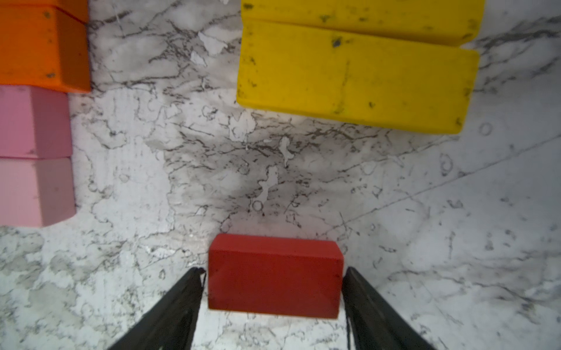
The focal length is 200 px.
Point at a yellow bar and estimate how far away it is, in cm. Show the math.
Position in the image: (339, 75)
Opposite edges: (240, 62), (470, 94)
Apparent span = sqrt((470 - 240)^2 + (94 - 62)^2) = 232 px
Actual span: about 9.0 cm
Depth = focal length * actual span / apparent span = 200 * 9.0 / 232 = 7.8 cm
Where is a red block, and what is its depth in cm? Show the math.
Position in the image: (279, 276)
Opposite edges: (208, 271), (342, 280)
Apparent span = sqrt((342 - 208)^2 + (280 - 271)^2) = 134 px
Actual span: about 6.0 cm
Depth = focal length * actual span / apparent span = 200 * 6.0 / 134 = 9.0 cm
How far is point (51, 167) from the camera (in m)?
0.093
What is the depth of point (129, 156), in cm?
10.1
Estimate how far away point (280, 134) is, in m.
0.096
